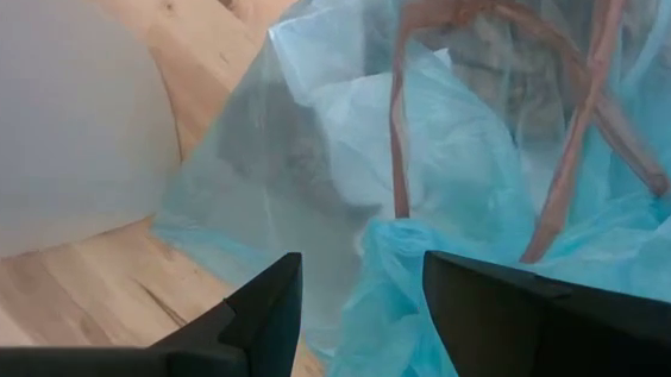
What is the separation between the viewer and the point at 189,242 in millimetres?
289

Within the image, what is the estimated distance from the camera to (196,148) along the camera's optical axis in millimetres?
279

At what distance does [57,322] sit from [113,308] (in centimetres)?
5.2

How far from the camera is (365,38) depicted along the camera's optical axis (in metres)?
0.189

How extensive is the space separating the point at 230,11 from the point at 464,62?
184mm

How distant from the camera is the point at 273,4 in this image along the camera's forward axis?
0.944 feet

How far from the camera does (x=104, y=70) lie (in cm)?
29.8

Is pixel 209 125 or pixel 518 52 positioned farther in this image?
pixel 209 125

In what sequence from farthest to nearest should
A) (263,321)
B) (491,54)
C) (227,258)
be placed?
1. (227,258)
2. (491,54)
3. (263,321)

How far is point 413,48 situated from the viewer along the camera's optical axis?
0.187m

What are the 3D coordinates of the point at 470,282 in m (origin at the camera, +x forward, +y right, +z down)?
(0.082, 0.029, 0.020)

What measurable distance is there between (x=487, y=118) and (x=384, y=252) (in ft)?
0.264

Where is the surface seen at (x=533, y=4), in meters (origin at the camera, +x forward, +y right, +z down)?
(0.197, 0.099, -0.092)

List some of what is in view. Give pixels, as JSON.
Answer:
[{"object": "red drawstring", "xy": [397, 163]}]

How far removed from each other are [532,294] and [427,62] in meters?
0.144

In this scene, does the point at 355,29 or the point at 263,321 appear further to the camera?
the point at 355,29

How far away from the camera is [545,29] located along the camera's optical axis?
0.196 metres

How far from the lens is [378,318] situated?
16.0 cm
